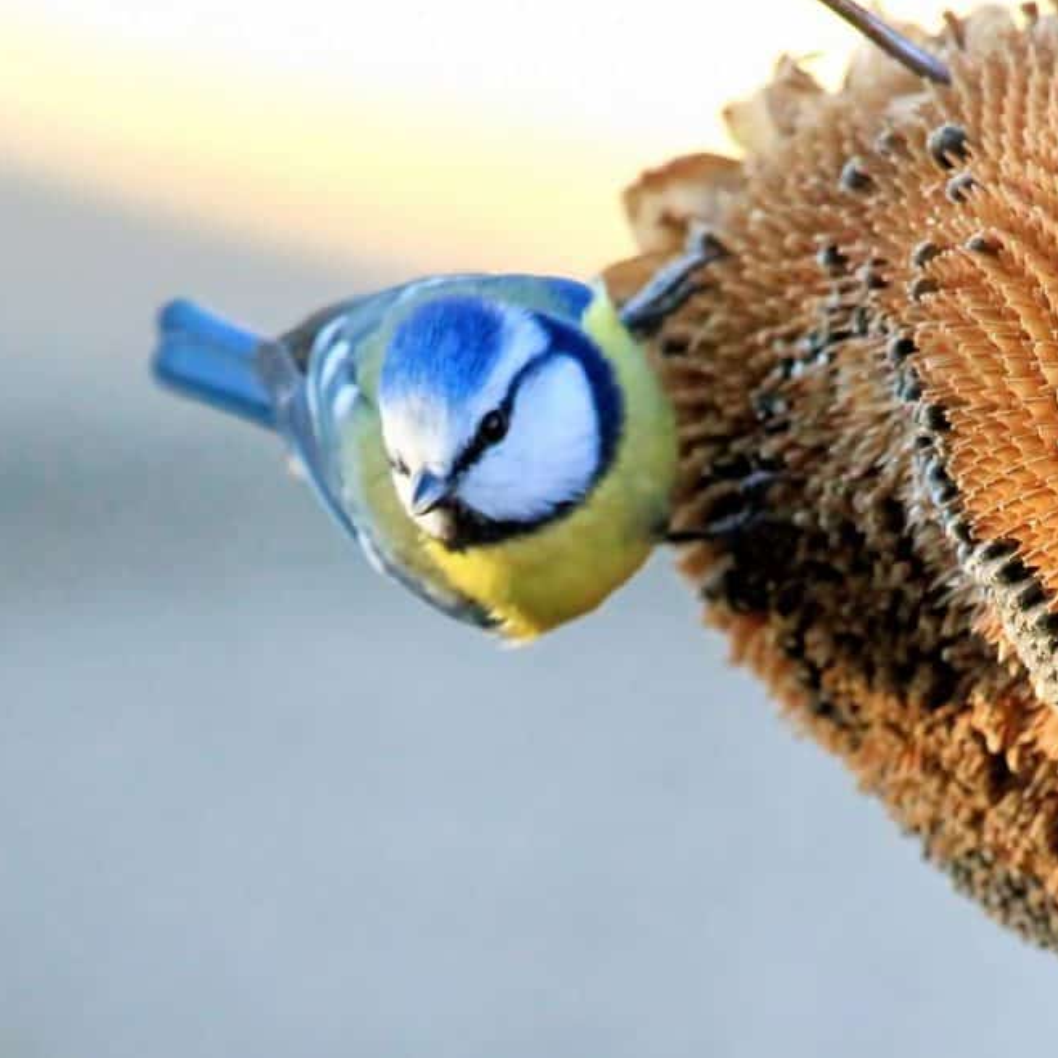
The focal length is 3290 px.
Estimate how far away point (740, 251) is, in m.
0.453
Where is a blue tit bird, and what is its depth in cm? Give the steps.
Position in the image: (462, 433)
Edge pixels: (161, 320), (666, 510)
Apparent size = sqrt((666 - 161)^2 + (510 - 320)^2) = 540 px
Real size ≈ 9.0 cm
Distance from the camera = focal length * real size / apparent size = 3290 * 9.0 / 540 = 54.8 cm
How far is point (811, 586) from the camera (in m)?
0.451
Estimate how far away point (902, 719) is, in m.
0.446
